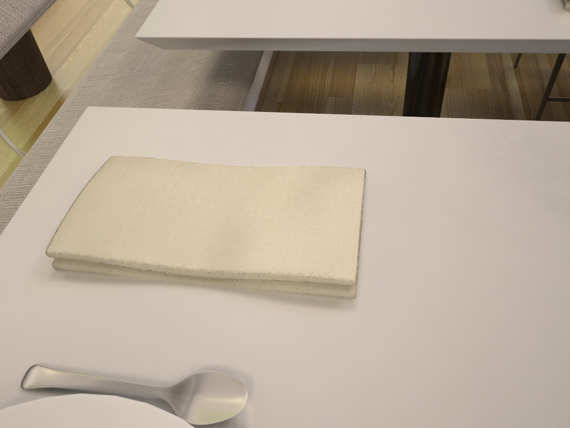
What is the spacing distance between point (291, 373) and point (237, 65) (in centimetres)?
85

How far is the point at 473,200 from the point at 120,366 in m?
0.34

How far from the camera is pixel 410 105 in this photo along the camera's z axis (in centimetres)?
130

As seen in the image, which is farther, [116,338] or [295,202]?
[295,202]

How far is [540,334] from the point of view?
1.21 feet

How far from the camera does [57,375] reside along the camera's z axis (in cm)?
37

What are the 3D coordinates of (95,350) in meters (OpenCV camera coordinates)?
(-0.15, 0.13, 0.39)

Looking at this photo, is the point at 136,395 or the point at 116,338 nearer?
the point at 136,395

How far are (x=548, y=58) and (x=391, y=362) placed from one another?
185 centimetres

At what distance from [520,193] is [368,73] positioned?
4.94 feet

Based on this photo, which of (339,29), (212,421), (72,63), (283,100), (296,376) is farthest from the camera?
(72,63)

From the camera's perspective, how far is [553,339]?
14.4 inches

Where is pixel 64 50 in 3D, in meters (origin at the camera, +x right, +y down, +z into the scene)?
(-0.99, -0.64, 2.22)

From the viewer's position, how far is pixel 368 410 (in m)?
0.34

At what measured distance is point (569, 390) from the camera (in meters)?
0.34

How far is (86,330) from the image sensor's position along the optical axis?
0.41 meters

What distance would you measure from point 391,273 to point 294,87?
1.54 m

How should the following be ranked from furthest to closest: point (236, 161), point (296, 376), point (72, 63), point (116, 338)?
point (72, 63) → point (236, 161) → point (116, 338) → point (296, 376)

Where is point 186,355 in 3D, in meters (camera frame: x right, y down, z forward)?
(-0.08, 0.13, 0.38)

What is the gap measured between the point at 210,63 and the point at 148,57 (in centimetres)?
23

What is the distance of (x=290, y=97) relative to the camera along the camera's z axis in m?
1.84

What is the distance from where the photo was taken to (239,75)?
108cm

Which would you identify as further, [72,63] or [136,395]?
[72,63]
